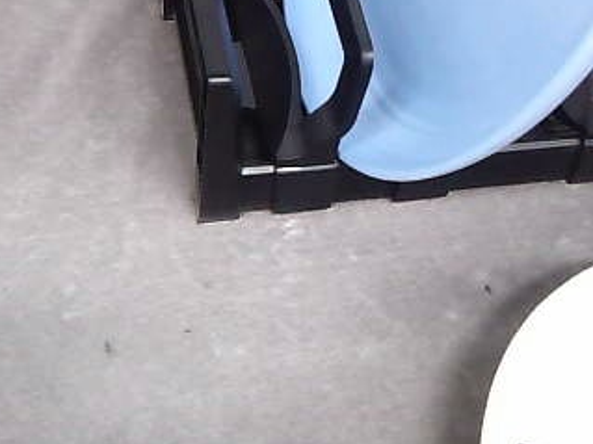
Of the two, pixel (19, 28) and pixel (556, 350), which is closest to the camera?
Looks like pixel (556, 350).
In terms of distance to the camera, which is greater: pixel (500, 6) or pixel (564, 138)?
Pixel (564, 138) is the more distant one.
how far is pixel (62, 147) from pixel (474, 169) in real life
It's about 16.6 cm.
Depth of pixel (62, 147) from the viewer?
I'd estimate 34.1 cm.
